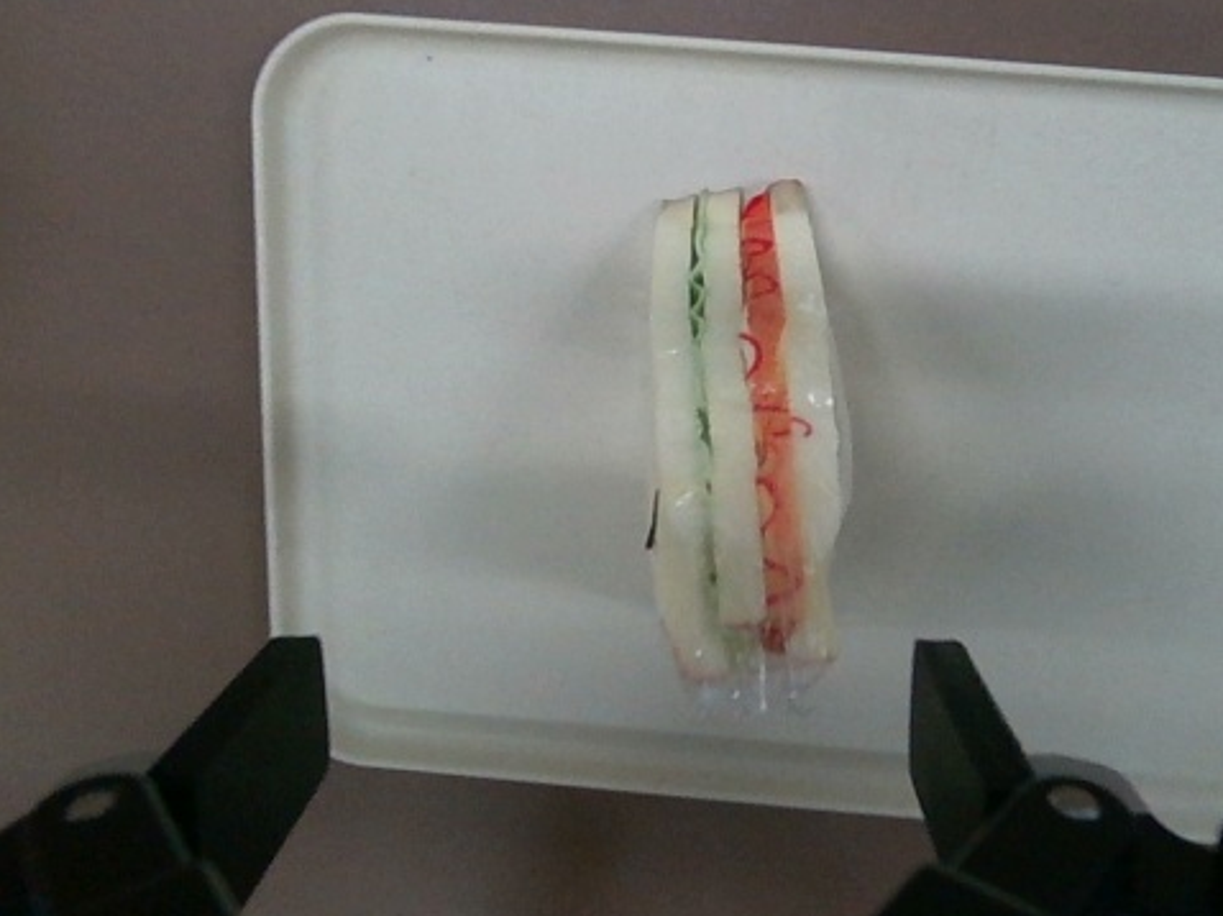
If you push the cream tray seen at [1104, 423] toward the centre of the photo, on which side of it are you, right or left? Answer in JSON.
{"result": "right"}
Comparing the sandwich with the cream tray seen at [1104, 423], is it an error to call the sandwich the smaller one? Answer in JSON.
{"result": "no"}
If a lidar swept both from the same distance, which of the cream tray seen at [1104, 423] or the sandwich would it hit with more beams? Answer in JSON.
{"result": "the cream tray"}
